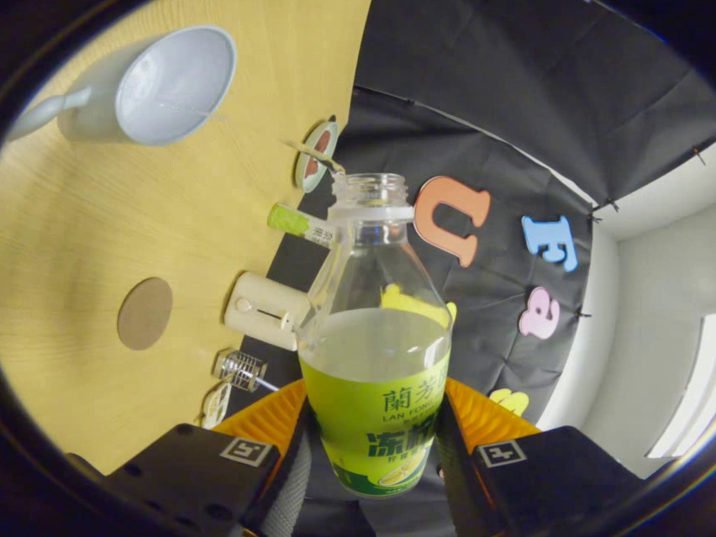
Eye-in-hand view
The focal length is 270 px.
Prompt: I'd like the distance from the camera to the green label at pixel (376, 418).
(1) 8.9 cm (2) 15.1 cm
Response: 1

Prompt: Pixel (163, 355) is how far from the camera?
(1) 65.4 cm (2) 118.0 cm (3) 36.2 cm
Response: 3

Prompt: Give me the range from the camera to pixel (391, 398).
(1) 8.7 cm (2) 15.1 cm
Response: 1

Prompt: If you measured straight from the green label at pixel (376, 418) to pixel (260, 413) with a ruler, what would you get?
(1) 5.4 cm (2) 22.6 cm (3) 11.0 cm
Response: 1

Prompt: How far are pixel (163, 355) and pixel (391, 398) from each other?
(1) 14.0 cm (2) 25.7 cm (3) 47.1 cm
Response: 3

